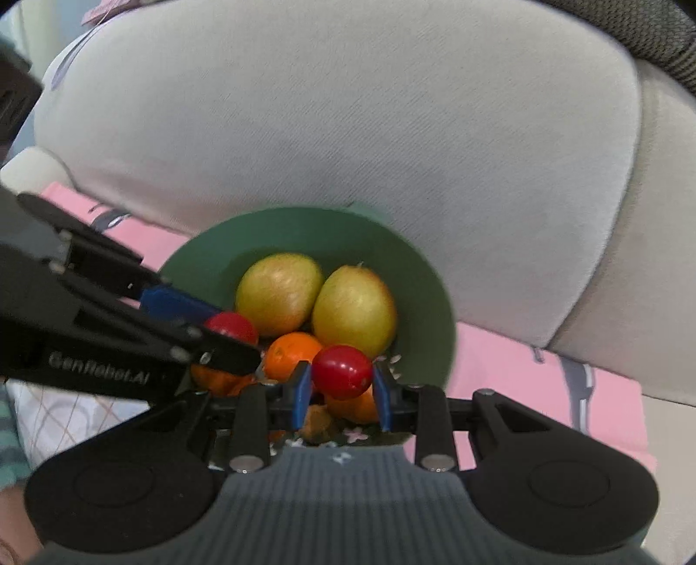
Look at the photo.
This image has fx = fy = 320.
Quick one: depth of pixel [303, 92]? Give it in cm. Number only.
21.8
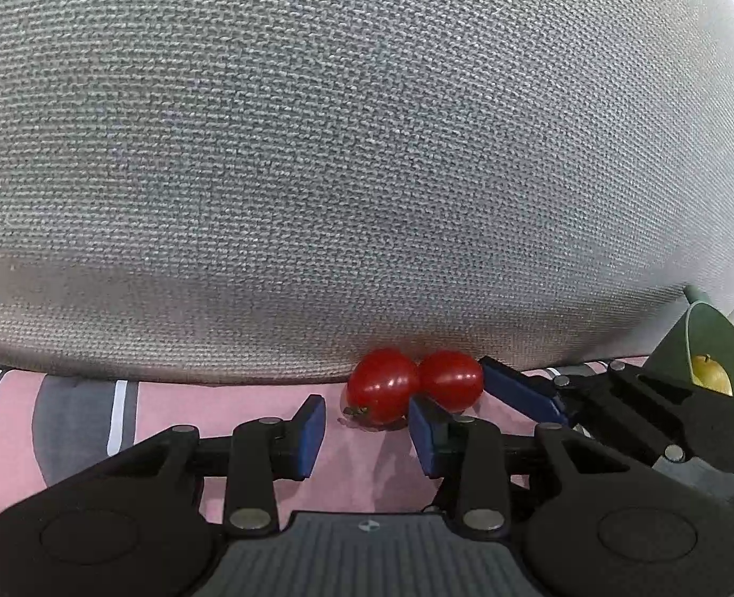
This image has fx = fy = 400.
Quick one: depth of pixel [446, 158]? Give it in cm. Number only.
10.9
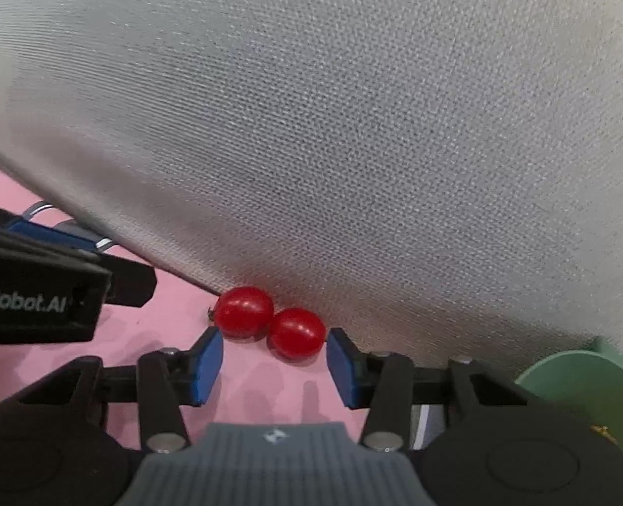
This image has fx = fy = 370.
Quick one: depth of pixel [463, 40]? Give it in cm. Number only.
13.1
